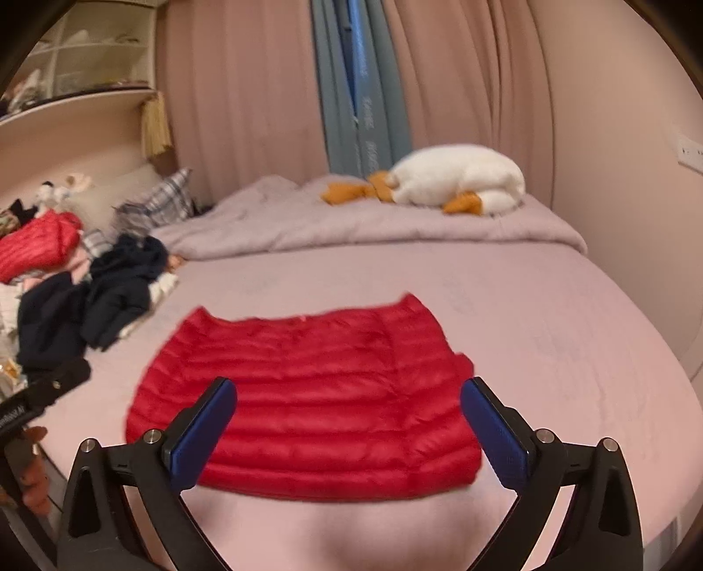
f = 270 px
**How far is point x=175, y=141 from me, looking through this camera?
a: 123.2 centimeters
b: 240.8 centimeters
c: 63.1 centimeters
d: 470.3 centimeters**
a: 123.2 centimeters

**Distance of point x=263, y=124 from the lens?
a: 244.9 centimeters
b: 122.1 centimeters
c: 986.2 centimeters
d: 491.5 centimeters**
b: 122.1 centimeters

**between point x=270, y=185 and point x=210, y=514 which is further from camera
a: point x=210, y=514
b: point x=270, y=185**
b: point x=270, y=185

